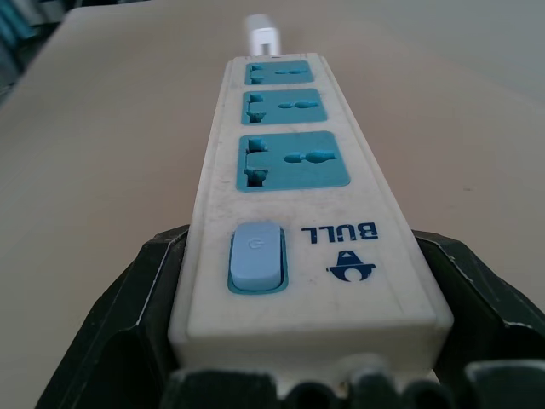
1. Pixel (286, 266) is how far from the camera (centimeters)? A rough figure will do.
roughly 7 centimeters
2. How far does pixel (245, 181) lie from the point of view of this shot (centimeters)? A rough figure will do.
roughly 10 centimeters
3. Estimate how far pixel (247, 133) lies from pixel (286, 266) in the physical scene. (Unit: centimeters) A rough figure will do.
roughly 6 centimeters
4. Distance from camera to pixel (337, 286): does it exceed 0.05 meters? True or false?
true
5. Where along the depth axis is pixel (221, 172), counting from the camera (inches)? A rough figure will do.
roughly 4 inches
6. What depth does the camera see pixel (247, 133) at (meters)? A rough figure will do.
roughly 0.12 meters
